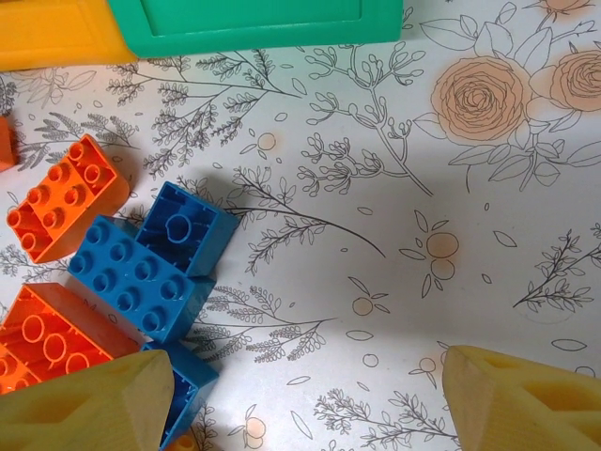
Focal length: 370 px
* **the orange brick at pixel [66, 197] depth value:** 0.18 m.
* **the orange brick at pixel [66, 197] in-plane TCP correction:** Left by 0.12 m / up by 0.01 m.
